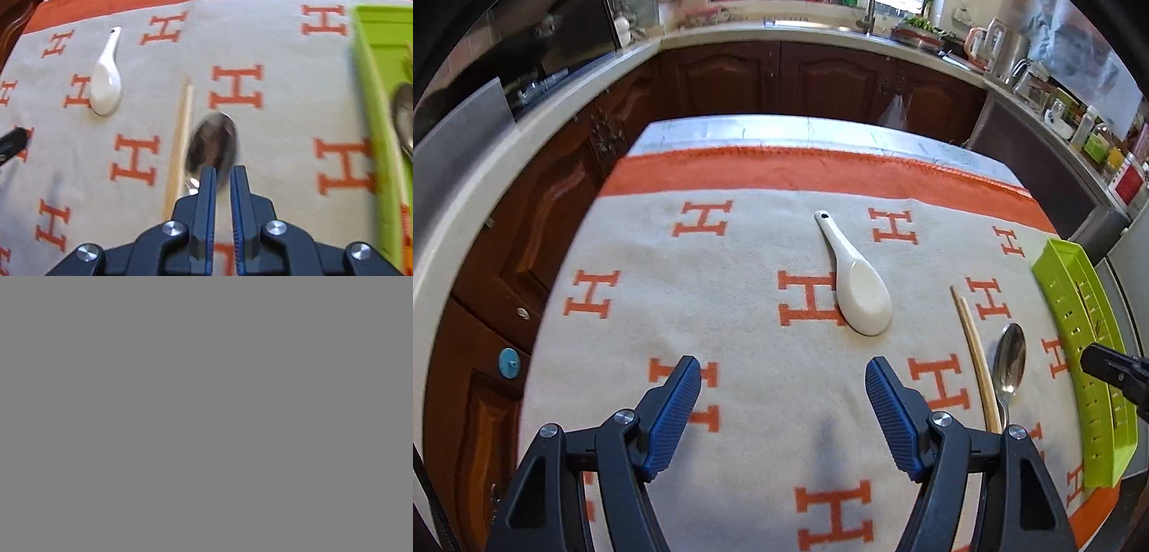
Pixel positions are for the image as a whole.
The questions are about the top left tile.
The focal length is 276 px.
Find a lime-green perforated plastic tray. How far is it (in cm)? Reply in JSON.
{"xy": [369, 62], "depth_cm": 17.5}
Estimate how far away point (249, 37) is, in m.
0.267
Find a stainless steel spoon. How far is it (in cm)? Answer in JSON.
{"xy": [211, 145], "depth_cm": 19.8}
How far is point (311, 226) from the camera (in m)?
0.175
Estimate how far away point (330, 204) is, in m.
0.179
